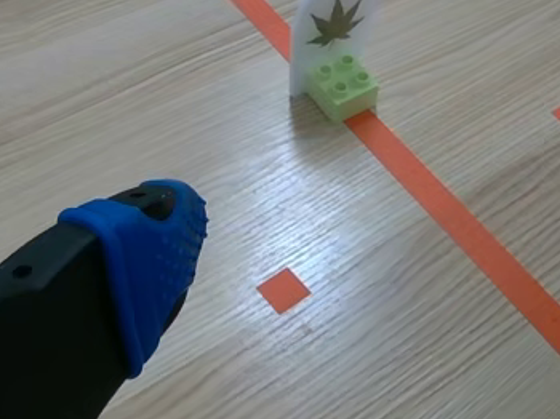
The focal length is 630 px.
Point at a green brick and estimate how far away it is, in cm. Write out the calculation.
Pixel: (344, 90)
Edge pixels: (315, 100), (370, 75)
Apparent span = sqrt((370 - 315)**2 + (100 - 75)**2) = 60 px
True span ~ 3.6 cm
Depth = focal length * true span / apparent span = 630 * 3.6 / 60 = 37.8 cm
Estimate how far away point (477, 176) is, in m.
0.363
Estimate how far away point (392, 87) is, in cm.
40.0
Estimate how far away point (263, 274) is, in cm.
32.1
